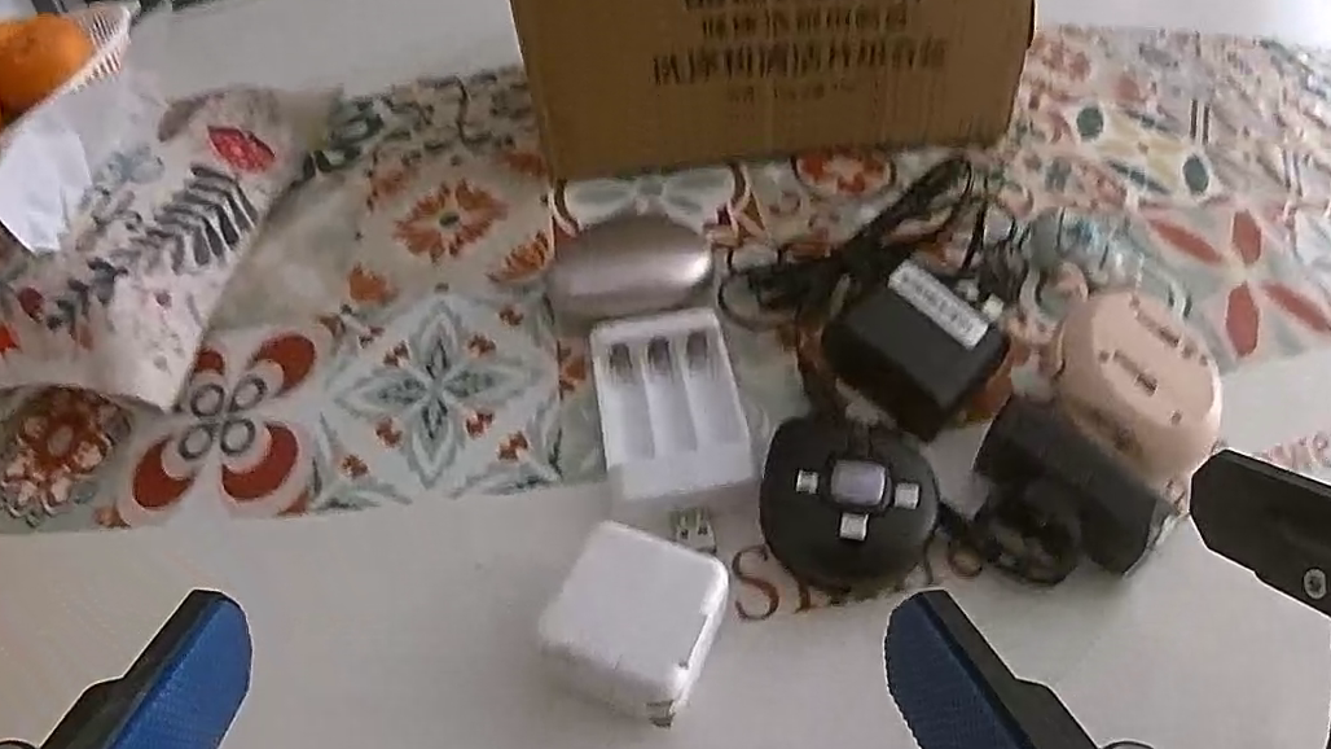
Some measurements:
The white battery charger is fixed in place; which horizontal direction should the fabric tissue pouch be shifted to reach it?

Right.

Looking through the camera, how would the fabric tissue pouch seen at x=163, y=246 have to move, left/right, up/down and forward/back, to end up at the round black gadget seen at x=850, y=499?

Right by 25.3 centimetres; down by 9.0 centimetres; back by 9.4 centimetres.

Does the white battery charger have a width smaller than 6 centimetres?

Yep.

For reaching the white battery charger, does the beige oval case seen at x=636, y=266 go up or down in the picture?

Down.

